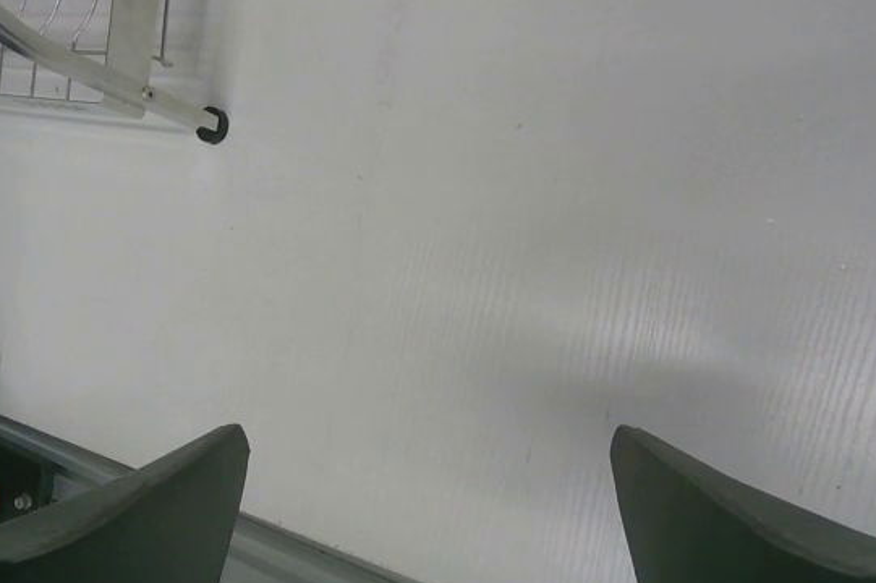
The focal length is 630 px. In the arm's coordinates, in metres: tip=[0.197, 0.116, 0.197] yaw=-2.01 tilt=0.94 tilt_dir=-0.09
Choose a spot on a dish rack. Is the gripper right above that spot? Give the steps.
Dish rack: pixel (36, 39)
Where the gripper would land: (586, 396)
Offset right in the picture ≈ -0.236 m
Offset up in the picture ≈ 0.173 m
Picture right, in the arm's axes = (cos(yaw), sin(yaw)) = (cos(-2.01), sin(-2.01)) = (-0.425, -0.905)
Picture up, in the arm's axes = (-sin(yaw), cos(yaw)) = (0.905, -0.425)
Move = offset right × picture right + offset up × picture up = -0.236 × (-0.425, -0.905) + 0.173 × (0.905, -0.425) = (0.257, 0.140) m
New position = tip + move = (0.197, 0.116) + (0.257, 0.140) = (0.454, 0.256) m
Distance to move = √(0.257² + 0.140²) = 0.293 m
Lined up (within 0.02 m)? 0.293 ≥ 0.02, so no
